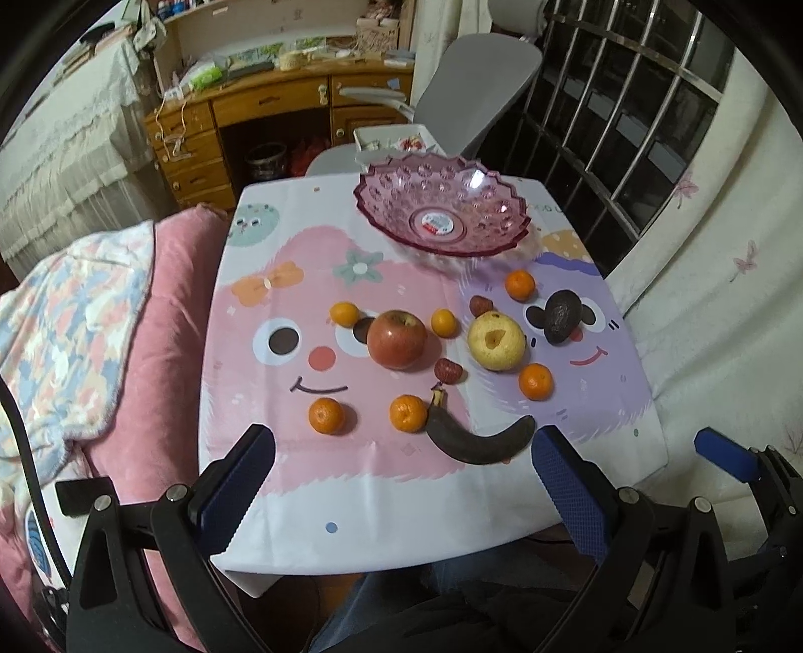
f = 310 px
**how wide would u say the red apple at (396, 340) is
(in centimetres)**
6.5 centimetres or so.

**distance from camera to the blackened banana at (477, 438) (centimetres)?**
I'd say 31.7 centimetres.

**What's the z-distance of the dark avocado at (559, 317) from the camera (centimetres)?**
I'd estimate 37.5 centimetres.

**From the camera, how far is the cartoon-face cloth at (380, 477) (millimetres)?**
The camera is 310 millimetres from the cartoon-face cloth at (380, 477).

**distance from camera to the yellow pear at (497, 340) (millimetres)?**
The yellow pear at (497, 340) sits about 347 millimetres away.

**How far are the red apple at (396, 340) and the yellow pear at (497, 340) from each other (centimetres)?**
11.8 centimetres

